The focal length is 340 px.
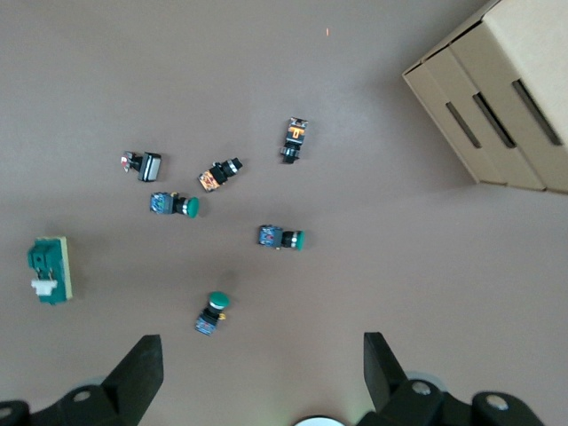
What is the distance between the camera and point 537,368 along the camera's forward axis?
687 millimetres

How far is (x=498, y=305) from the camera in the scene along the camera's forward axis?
2.179ft

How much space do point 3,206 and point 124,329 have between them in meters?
0.320

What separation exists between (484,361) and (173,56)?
826 millimetres

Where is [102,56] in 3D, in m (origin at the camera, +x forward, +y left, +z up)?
(0.585, 0.316, 0.272)

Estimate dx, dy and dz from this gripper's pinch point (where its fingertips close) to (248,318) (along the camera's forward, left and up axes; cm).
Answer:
(50.4, 6.3, -14.2)

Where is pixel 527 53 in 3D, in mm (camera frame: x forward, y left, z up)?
(347, -247, 164)

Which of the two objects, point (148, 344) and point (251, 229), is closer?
point (148, 344)

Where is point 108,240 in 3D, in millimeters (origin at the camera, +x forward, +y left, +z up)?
(641, 333, -50)

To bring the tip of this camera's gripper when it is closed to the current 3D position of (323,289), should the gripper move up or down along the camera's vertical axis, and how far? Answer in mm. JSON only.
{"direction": "down", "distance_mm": 85}

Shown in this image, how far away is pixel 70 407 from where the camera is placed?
9.8 centimetres

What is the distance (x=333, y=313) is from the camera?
667 mm

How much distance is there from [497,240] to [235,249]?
49.3 cm

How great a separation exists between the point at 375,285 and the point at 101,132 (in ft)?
1.890

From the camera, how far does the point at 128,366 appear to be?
0.121m

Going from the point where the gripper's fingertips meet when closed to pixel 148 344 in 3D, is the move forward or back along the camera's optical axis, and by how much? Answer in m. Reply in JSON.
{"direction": "back", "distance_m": 0.025}

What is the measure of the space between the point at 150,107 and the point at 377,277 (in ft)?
1.697

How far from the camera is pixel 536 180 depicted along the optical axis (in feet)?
1.493

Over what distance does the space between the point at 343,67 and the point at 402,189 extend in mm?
240

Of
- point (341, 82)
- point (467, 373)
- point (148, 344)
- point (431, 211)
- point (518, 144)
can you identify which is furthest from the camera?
point (467, 373)

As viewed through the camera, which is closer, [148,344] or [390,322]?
[148,344]

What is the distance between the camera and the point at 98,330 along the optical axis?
672 millimetres

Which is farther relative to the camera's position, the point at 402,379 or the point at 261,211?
the point at 261,211

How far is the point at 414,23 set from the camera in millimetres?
576

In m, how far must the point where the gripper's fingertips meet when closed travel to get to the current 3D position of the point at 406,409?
0.082

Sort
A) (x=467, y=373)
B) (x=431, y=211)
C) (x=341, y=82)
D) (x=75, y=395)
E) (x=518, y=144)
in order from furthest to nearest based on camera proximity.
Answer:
(x=467, y=373)
(x=431, y=211)
(x=341, y=82)
(x=518, y=144)
(x=75, y=395)

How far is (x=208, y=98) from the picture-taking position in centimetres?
59.7
